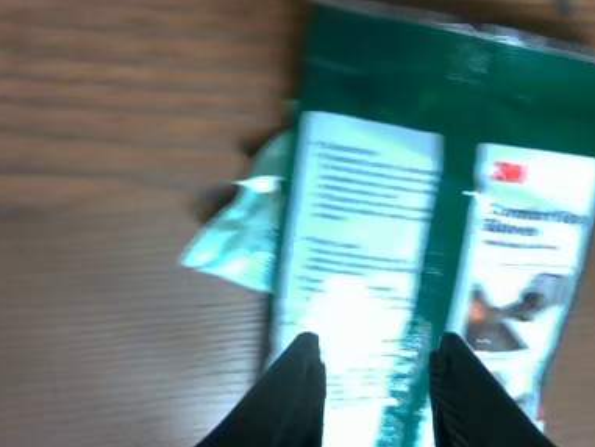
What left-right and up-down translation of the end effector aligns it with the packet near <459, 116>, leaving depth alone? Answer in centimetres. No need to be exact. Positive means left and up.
(-3, 1)

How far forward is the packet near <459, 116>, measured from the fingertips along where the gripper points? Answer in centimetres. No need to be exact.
12

